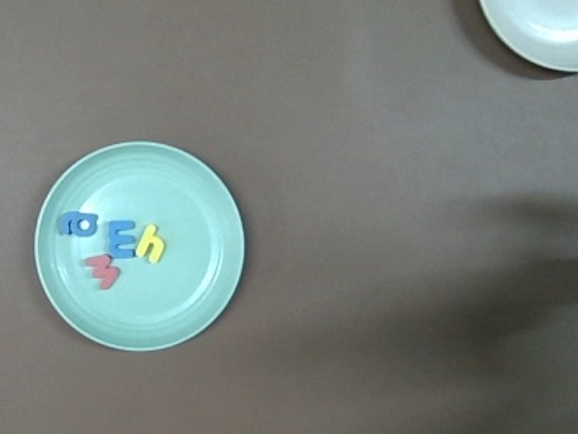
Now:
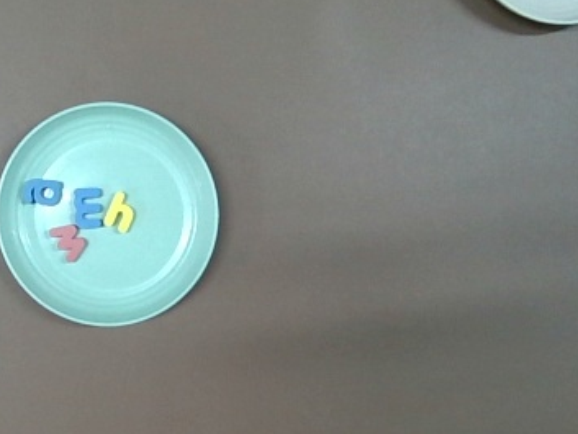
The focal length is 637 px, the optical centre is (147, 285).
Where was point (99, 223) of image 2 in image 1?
[131, 253]
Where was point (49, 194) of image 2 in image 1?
[85, 225]
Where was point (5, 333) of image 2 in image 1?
[41, 355]
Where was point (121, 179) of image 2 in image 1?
[153, 212]
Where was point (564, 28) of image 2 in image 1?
[576, 74]
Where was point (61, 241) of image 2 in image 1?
[95, 270]
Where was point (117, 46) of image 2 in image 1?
[150, 88]
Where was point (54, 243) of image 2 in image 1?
[89, 271]
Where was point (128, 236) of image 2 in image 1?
[158, 266]
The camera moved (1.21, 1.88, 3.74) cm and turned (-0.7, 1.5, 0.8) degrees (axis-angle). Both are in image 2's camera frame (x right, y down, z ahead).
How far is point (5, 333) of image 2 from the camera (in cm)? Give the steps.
Match in image 1: (41, 355)
Lens distortion: small
Corrected for the turn = (41, 355) rotated by (0.7, -1.5, -0.8) degrees = (25, 349)
Parallax in x = 25 − 5 = 20 px
Pixels from centre = 25 − 147 = -122 px
Depth = (focal length × move right − pixels from centre × move ahead) / parallax = (637 × 1.21 − (-122) × 3.74) / 20 = (770.77 − (-456.28)) / 20 = 1227.05 / 20 = 61.4 cm
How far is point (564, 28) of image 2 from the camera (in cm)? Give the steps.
Match in image 1: (576, 74)
Lens distortion: too large to triangulate
Depth ≈ 58.7 cm
